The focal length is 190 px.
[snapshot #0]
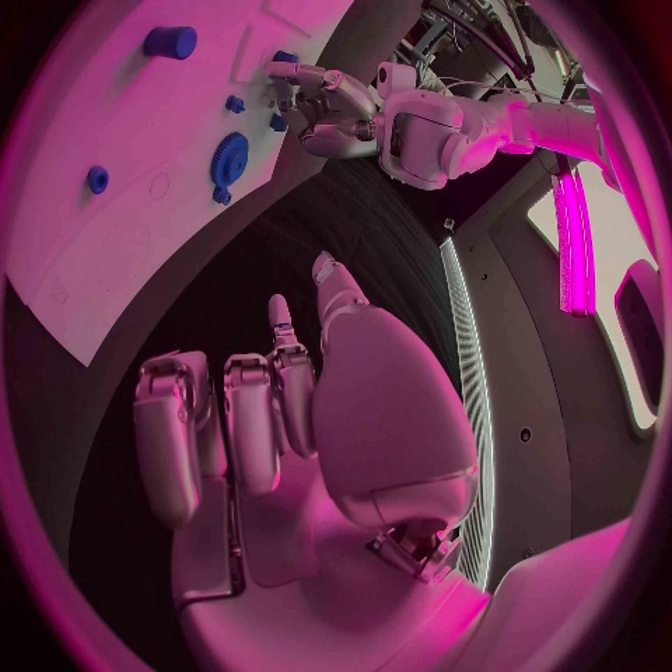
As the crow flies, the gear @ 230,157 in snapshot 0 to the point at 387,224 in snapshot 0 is 164.3 cm.
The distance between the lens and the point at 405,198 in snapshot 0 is 242.9 cm.
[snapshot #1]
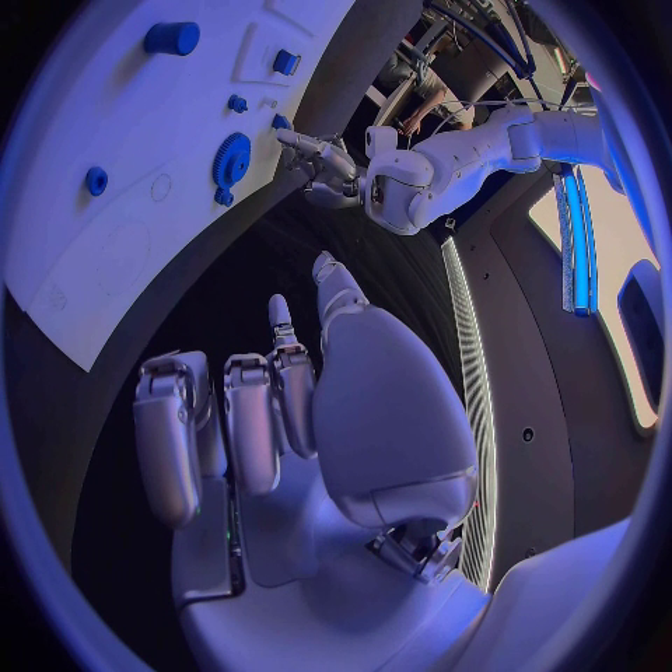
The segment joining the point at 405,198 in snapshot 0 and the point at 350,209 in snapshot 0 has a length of 183.4 cm.
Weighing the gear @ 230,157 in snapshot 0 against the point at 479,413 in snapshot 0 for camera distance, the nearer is the gear @ 230,157 in snapshot 0.
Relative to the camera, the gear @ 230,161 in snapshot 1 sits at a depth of 16.7 cm.
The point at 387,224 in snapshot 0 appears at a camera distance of 154.9 cm.
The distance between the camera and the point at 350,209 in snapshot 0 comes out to 120.5 cm.
